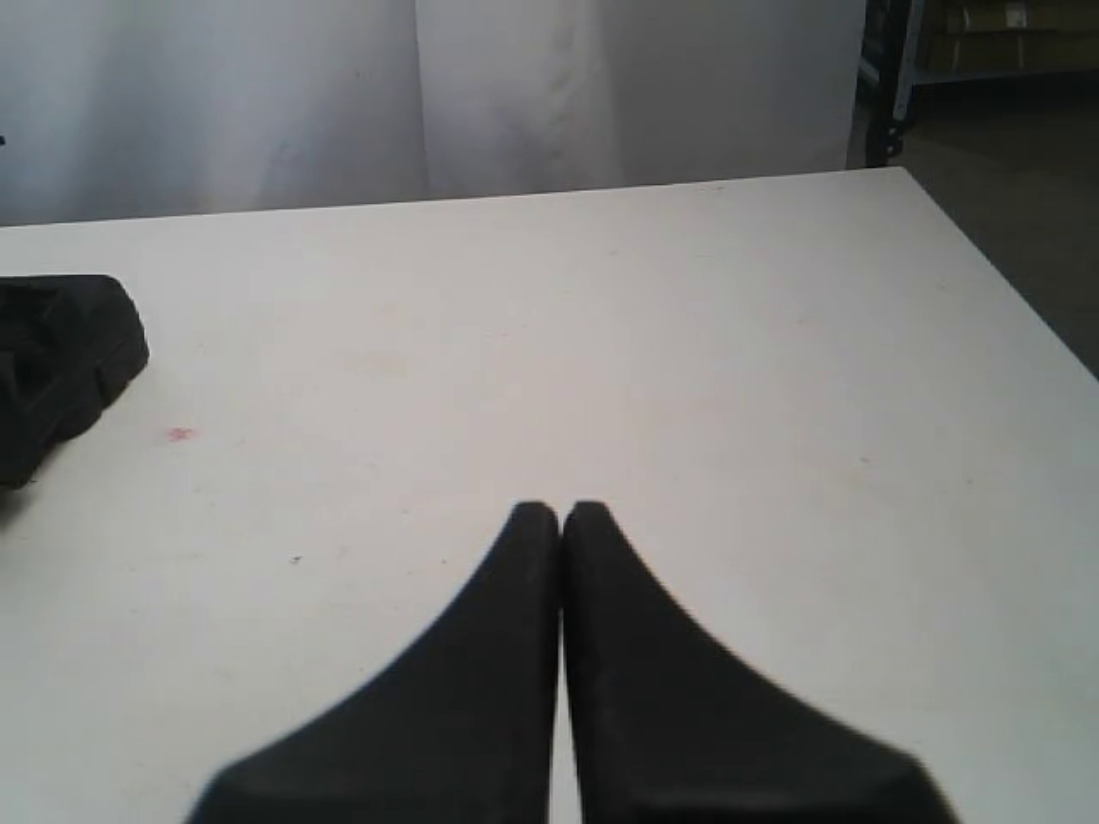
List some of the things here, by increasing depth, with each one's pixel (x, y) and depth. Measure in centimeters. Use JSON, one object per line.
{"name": "black plastic object", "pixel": [69, 345], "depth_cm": 43.0}
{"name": "metal shelf rack", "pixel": [888, 62], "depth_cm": 84.1}
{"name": "cardboard box", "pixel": [1000, 52], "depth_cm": 259.0}

